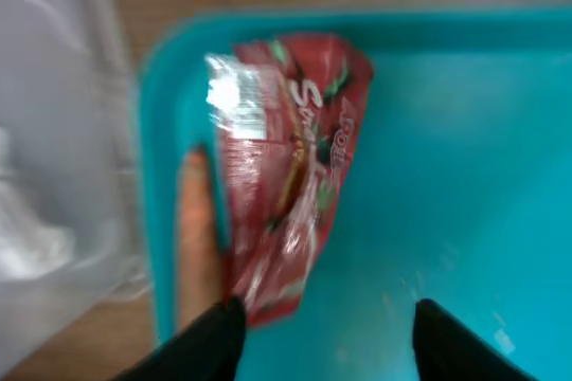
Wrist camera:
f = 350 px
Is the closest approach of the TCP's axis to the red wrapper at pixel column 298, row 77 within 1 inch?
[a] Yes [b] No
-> [b]
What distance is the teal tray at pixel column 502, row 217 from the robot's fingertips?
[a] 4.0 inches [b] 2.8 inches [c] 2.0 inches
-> [a]
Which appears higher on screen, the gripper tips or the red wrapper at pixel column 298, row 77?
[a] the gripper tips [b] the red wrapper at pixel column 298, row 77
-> [b]
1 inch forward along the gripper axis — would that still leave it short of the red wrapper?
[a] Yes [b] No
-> [a]
